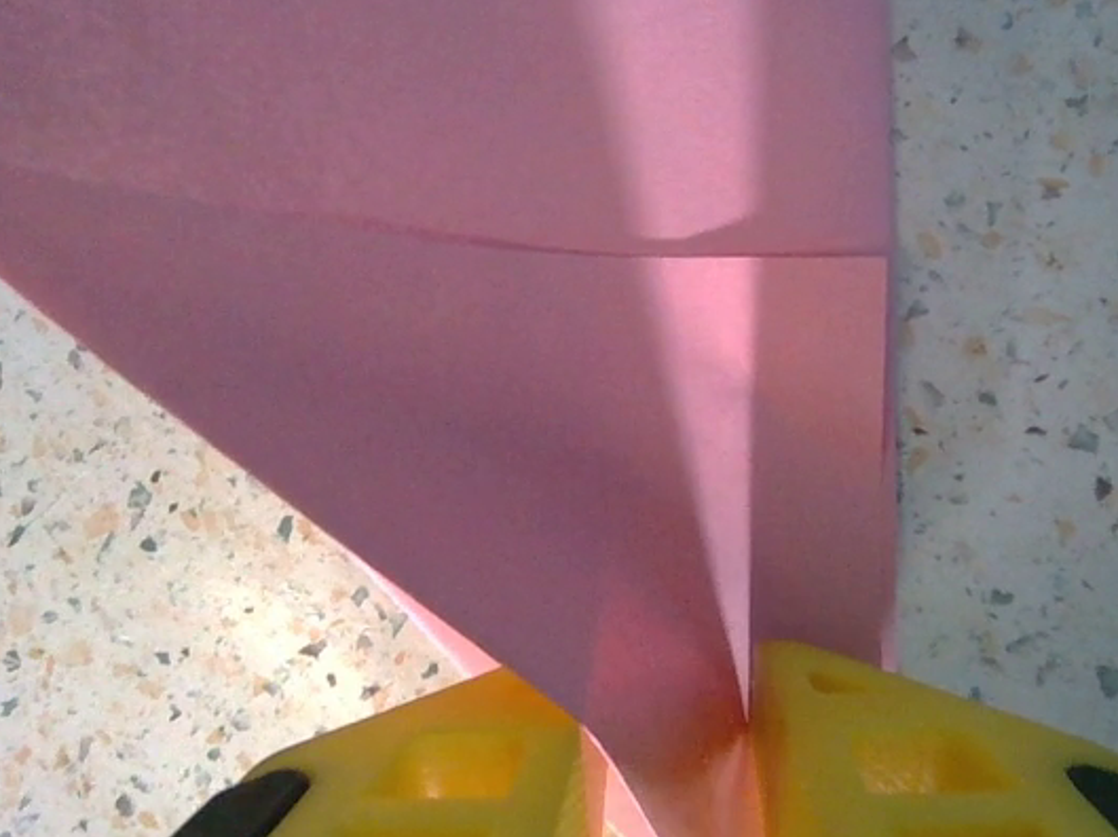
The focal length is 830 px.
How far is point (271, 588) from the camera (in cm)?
10.3
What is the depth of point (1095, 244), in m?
0.094
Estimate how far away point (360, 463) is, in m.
0.083
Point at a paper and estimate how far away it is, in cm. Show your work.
Position in the image: (461, 182)
Opposite edges: (113, 365), (884, 365)
Size in pixels = 884 - 113 = 771 px
Physical size ~ 8.2 cm
Distance = focal length * physical size / size in pixels = 830 * 8.2 / 771 = 8.8 cm
